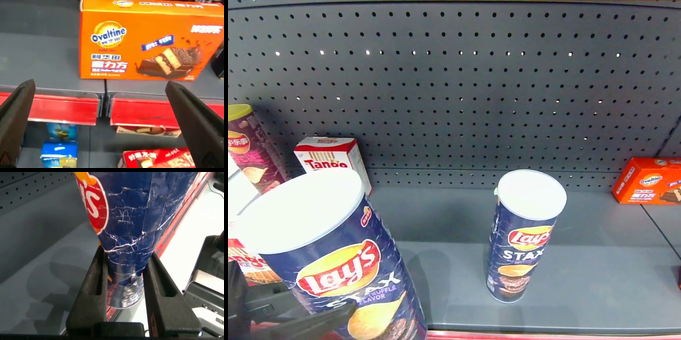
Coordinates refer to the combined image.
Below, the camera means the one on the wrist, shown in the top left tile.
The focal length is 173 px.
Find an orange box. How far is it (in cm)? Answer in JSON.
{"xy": [152, 41], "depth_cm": 20.9}
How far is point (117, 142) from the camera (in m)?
0.615
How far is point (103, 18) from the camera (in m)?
0.187
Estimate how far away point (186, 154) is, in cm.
49.1
